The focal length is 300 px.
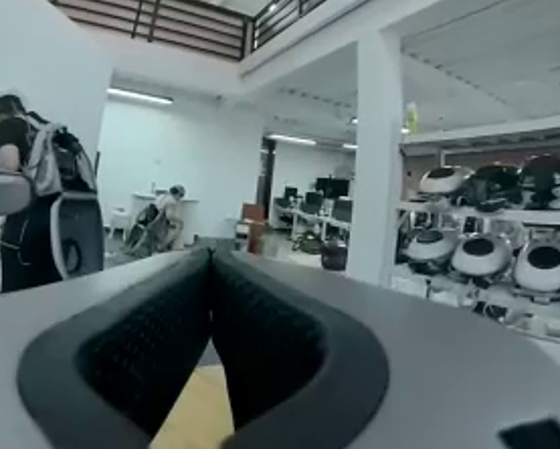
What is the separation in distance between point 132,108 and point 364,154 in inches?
148.46

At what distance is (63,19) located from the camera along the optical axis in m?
1.52

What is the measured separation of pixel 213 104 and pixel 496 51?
4.14 m

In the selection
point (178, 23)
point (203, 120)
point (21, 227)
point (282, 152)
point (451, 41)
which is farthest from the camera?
point (282, 152)

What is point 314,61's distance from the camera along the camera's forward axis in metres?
2.55

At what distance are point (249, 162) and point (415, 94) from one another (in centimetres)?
294.1

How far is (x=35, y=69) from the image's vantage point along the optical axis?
4.982 ft

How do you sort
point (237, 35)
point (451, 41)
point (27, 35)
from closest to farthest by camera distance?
point (27, 35)
point (451, 41)
point (237, 35)

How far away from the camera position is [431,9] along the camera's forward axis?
5.009ft

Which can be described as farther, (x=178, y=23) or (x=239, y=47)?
(x=239, y=47)

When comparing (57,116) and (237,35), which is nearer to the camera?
(57,116)

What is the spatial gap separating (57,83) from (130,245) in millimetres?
2700

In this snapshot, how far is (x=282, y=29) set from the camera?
3.38 m

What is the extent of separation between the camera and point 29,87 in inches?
60.23

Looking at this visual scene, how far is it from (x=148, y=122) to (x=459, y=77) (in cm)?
448.5

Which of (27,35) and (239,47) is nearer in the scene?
(27,35)

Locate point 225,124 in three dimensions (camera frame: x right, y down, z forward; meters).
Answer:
(-0.923, -1.690, 5.018)

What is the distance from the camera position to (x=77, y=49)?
65.00 inches

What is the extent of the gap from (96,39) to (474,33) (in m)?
4.11

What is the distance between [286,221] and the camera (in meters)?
7.78

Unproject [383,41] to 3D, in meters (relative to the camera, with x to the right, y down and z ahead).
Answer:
(0.798, -1.225, 1.895)

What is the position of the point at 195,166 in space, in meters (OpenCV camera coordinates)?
(-1.392, -0.903, 4.885)

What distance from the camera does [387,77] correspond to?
195.3cm
